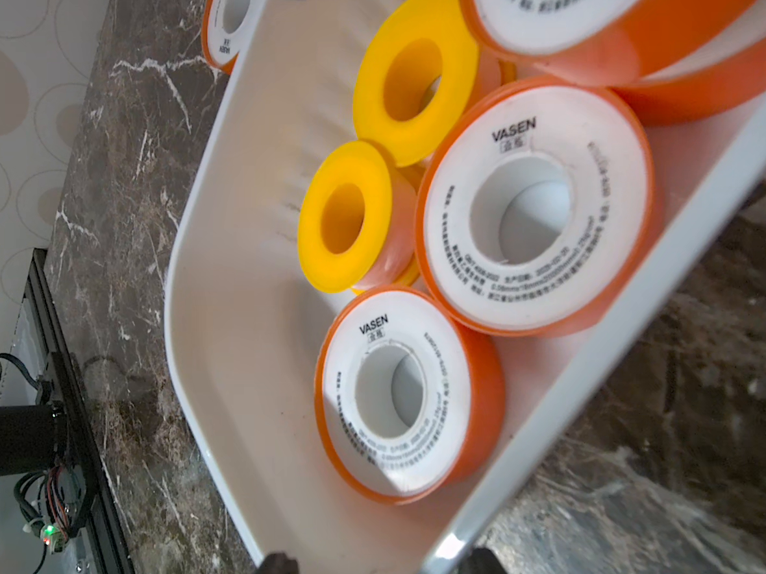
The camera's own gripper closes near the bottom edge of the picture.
[request] By how much should the gripper move forward to bring its tips level with the plain yellow spool seen at (424, 49)? Reply in plain English.
[reply] The approach-axis offset between the TCP and the plain yellow spool seen at (424, 49) is 4.8 inches.
[request] I'm aiming for the orange spool seen at (550, 9): left or right from here? Reply in plain English.
[reply] Relative to the end effector, the orange spool seen at (550, 9) falls on the right.
[request] Compute the distance along the gripper's forward axis from the finger tips to the orange spool seen at (550, 9). Reply in plain English.
[reply] Projected onto the approach axis, the distance from the fingertips to the orange spool seen at (550, 9) comes to 2.3 inches.
[request] Distance and direction, both horizontal and vertical, from the gripper's aim to the plain yellow spool seen at (424, 49)? Reply in plain English.
[reply] To center the plain yellow spool seen at (424, 49) on the tool axis, the gripper moves 0.6 inches to the right and 3.9 inches up.
